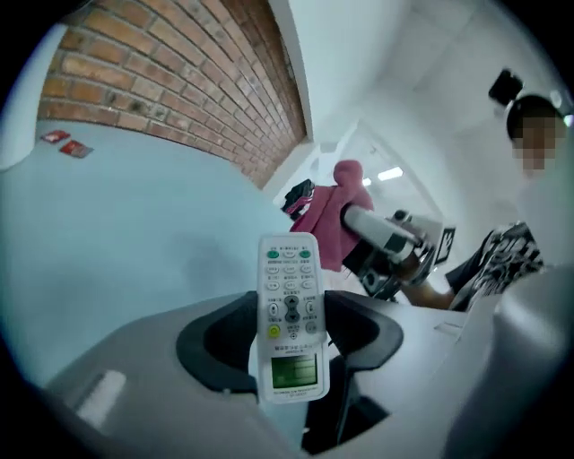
What distance is there between the white remote control at (290, 315) and the surface at (352, 195)? Answer in millimeters. Digits only.
116
In this picture, how far from the camera is the surface at (220, 131)? Answer in millimeters. Digits only.
568
